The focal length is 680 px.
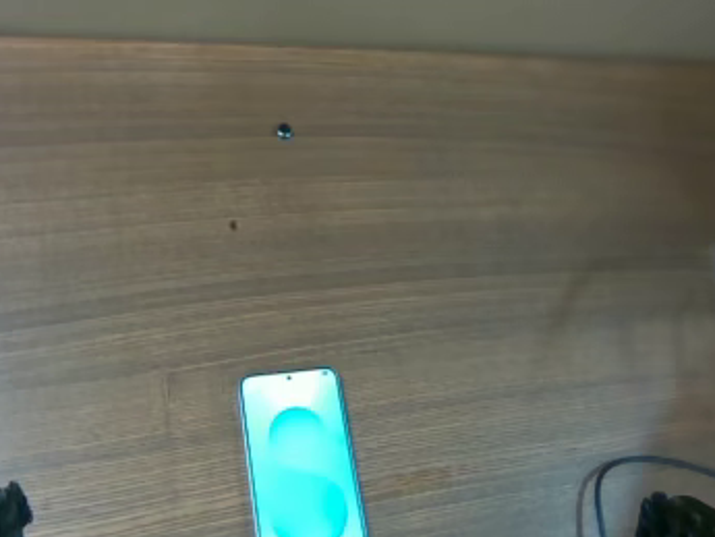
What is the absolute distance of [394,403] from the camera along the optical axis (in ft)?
1.58

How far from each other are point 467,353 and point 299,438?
0.15 metres

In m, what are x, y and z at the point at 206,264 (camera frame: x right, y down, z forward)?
(-0.110, -0.003, 0.486)

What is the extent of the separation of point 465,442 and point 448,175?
22.7 cm

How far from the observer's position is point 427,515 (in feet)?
1.50

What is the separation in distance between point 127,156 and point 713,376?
51.4 cm

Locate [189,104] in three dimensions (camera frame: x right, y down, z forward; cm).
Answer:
(-13.4, -13.0, 53.7)

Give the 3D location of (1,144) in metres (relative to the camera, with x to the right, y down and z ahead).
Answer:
(-0.257, -0.089, 0.479)

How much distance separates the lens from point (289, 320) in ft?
1.59

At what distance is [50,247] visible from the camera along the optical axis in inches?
18.04

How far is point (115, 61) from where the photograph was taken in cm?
53.4

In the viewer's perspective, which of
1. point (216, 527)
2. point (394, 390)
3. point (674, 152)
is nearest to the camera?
point (216, 527)

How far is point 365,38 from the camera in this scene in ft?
1.99

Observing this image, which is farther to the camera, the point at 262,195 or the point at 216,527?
the point at 262,195

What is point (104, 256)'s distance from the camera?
1.532 feet

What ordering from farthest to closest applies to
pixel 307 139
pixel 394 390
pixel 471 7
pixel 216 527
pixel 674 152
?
pixel 674 152, pixel 471 7, pixel 307 139, pixel 394 390, pixel 216 527

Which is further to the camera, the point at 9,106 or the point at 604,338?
the point at 604,338

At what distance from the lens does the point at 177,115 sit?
531 millimetres

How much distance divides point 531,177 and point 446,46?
150mm

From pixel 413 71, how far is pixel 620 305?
27.8 cm

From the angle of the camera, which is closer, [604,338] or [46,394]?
[46,394]

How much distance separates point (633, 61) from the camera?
71.3cm

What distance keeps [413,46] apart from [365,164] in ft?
0.48
